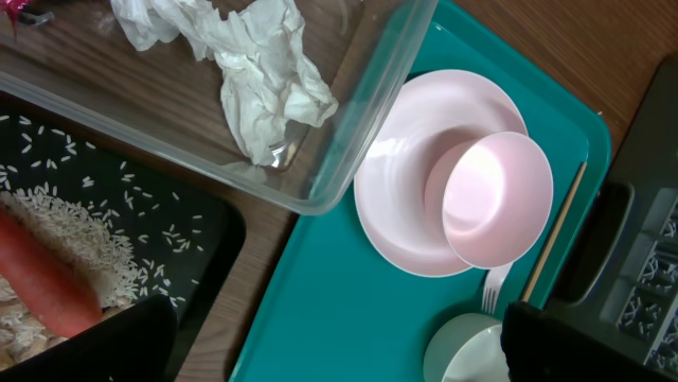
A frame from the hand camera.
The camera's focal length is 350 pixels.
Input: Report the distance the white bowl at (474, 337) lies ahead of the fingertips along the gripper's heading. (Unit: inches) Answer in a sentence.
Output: Depth-wise, along the approach, the white bowl at (474, 337) lies in front of the fingers by 6.3 in.
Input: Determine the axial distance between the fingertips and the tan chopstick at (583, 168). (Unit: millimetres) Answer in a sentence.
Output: Ignoring sideways offset, the tan chopstick at (583, 168) is ahead of the fingertips along the gripper's pointing direction by 290 mm.
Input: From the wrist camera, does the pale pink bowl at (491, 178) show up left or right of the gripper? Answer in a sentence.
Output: Aligning the TCP with the pale pink bowl at (491, 178) requires a shift to the right.
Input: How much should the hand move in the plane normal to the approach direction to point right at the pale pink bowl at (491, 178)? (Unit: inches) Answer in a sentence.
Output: The in-plane displacement from the gripper axis to the pale pink bowl at (491, 178) amounts to 5.9 in right and 2.6 in down.
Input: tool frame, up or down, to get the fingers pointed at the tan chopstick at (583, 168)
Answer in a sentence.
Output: For pointing at the tan chopstick at (583, 168), the required vertical shift in the gripper frame is down.
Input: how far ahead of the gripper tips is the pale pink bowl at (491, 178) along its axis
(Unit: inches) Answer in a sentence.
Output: Only counting the approach direction, the pale pink bowl at (491, 178) is forward of the fingertip plane by 9.6 in.
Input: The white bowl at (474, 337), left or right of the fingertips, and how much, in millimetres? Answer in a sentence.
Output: Measured sideways from the fingers, the position of the white bowl at (474, 337) is 127 mm right.
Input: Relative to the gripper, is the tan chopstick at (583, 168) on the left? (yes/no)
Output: No.
